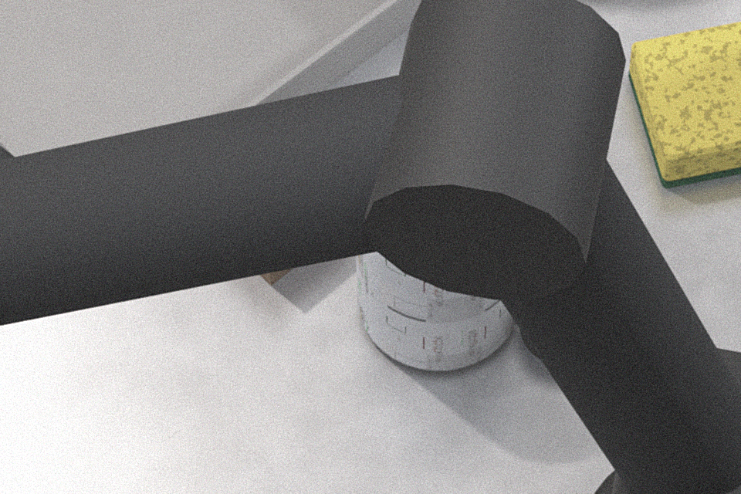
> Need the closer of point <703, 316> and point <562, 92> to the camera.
point <562, 92>
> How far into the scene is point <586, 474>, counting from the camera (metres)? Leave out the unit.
1.46
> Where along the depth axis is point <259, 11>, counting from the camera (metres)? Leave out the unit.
1.58
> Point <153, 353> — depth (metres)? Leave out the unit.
1.49
